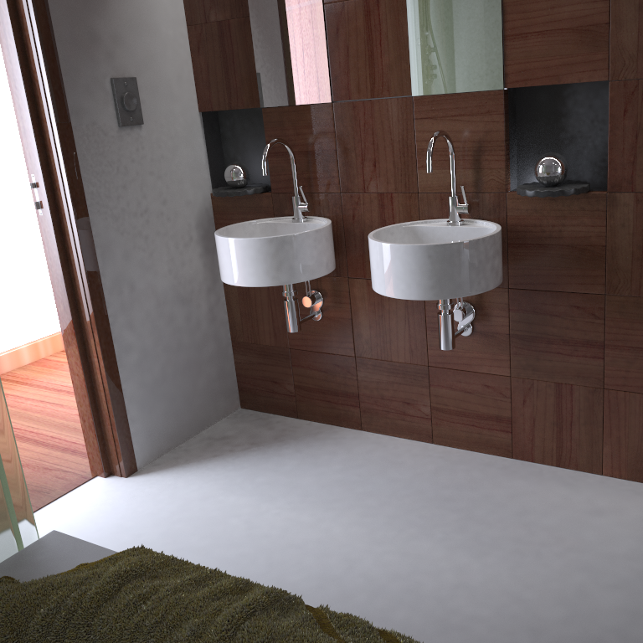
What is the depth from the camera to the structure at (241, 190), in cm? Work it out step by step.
Edge pixels: (212, 193), (270, 187)
Physical span across the view ≈ 23.3 cm
Span in the image = √((270 - 212)² + (193 - 187)²) = 58 px
Focal length ≈ 740 px
Depth = focal length · physical span / span in the image = 740 · 23.3 / 58 = 297.3 cm
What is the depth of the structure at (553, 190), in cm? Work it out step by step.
Edge pixels: (515, 190), (589, 188)
Physical span across the view ≈ 23.0 cm
Span in the image = √((589 - 515)² + (190 - 188)²) = 74 px
Depth = focal length · physical span / span in the image = 740 · 23.0 / 74 = 230.0 cm
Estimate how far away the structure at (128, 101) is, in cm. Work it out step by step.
Edge pixels: (123, 77), (131, 125)
Physical span across the view ≈ 17.1 cm
Span in the image = √((131 - 123)² + (125 - 77)²) = 49 px
Depth = focal length · physical span / span in the image = 740 · 17.1 / 49 = 258.2 cm
